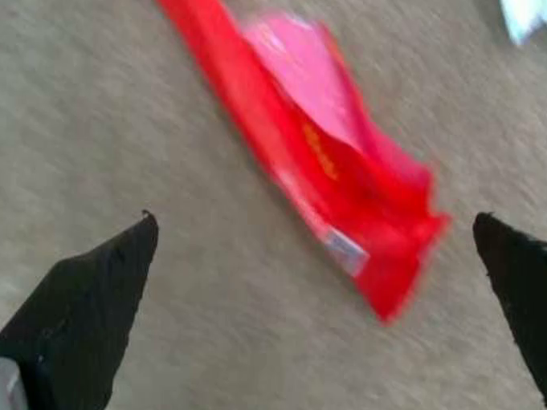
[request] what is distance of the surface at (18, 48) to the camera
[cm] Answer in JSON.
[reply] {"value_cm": 25.1}
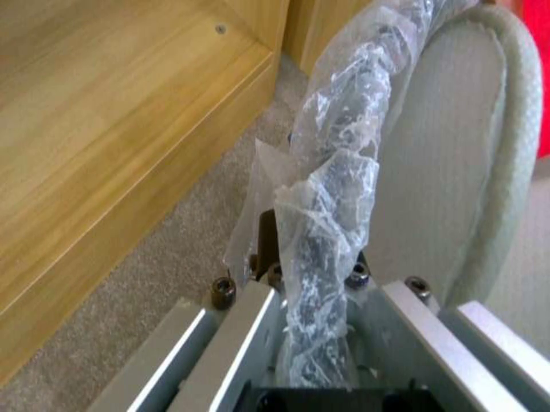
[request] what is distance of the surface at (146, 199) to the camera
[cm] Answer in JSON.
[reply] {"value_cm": 31.7}
